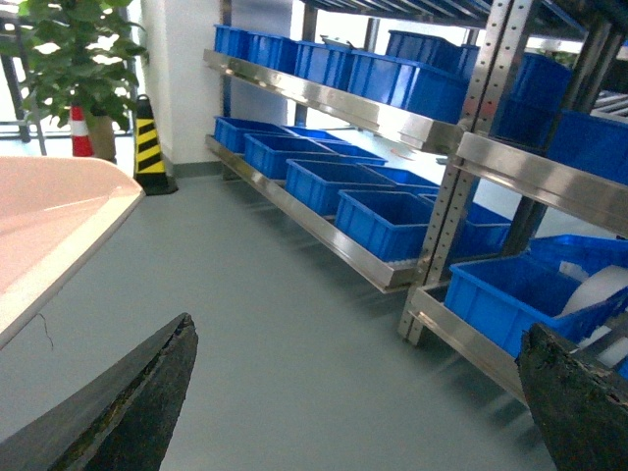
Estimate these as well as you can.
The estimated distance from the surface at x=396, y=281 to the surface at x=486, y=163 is 0.59 m.
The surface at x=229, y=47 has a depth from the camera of 2.39 m.
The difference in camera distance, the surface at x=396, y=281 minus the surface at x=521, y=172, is 0.49 m.
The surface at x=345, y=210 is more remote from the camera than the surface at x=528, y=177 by 0.69 m.
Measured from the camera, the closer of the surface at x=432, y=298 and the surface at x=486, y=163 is the surface at x=486, y=163.
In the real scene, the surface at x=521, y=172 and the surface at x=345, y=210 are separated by 0.80 m, point to point.
